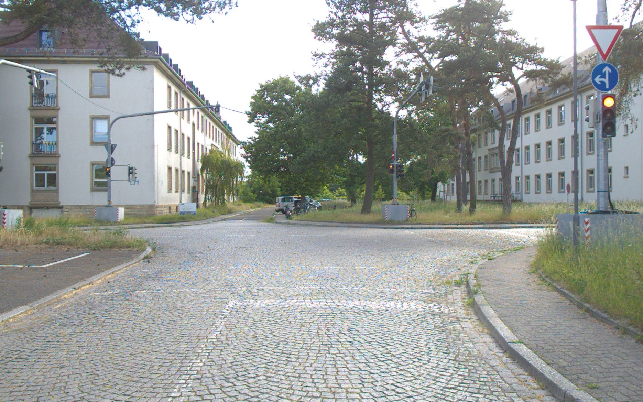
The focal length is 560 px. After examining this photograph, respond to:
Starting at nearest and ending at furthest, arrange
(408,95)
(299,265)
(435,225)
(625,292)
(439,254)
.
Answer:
(625,292)
(299,265)
(439,254)
(435,225)
(408,95)

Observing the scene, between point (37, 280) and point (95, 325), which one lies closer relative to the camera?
point (95, 325)

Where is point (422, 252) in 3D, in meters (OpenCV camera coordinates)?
(2.91, 1.41, 16.01)

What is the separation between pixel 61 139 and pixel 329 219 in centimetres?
2280

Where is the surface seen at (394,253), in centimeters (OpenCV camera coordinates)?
(205, 140, 1551)

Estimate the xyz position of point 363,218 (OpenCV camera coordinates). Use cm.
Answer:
(261, 106, 3436)

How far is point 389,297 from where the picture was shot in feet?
28.9

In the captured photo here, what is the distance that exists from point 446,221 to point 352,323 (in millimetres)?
26200

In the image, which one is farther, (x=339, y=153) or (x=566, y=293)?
(x=339, y=153)

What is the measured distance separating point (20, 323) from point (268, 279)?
14.2ft

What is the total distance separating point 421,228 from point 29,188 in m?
31.7

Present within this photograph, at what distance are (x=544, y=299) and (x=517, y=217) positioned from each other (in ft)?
85.5

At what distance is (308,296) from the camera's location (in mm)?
8662

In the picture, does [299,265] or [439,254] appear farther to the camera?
[439,254]

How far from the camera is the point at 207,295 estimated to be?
910 centimetres

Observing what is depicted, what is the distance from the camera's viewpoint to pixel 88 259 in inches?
553

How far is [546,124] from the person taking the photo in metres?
63.6

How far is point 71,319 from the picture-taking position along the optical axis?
7.36m

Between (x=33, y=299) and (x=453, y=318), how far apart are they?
6.59m

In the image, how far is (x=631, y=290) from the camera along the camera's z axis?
6659 millimetres

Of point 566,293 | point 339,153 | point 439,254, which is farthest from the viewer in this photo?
point 339,153

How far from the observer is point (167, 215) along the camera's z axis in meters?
42.3

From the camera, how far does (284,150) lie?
50549 mm
